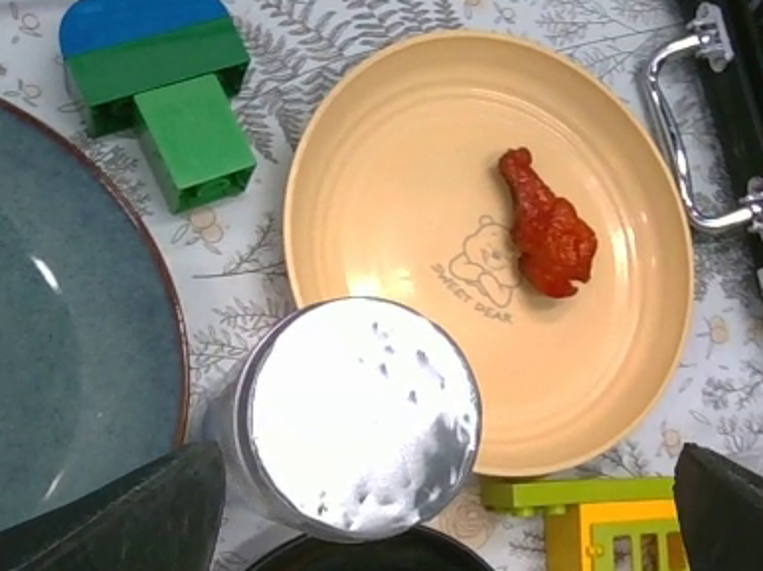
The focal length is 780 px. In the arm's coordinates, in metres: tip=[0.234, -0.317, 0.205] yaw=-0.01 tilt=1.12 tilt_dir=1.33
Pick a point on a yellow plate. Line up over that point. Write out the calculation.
Yellow plate: pixel (400, 202)
Going straight down, the gripper lands at: (391, 474)
Offset right in the image ≈ 0.053 m
Offset up in the image ≈ 0.128 m
Image right, in the arm's axes = (cos(yaw), sin(yaw)) = (cos(-0.01), sin(-0.01)) = (1.000, -0.010)
Image up, in the arm's axes = (-sin(yaw), cos(yaw)) = (0.010, 1.000)
Move = offset right × image right + offset up × image up = 0.053 × (1.000, -0.010) + 0.128 × (0.010, 1.000) = (0.054, 0.127) m
New position = tip + move = (0.234, -0.317) + (0.054, 0.127) = (0.288, -0.190) m
Distance to move = √(0.054² + 0.127²) = 0.138 m
Already lined up (within 0.02 m)? 0.138 ≥ 0.02, so no
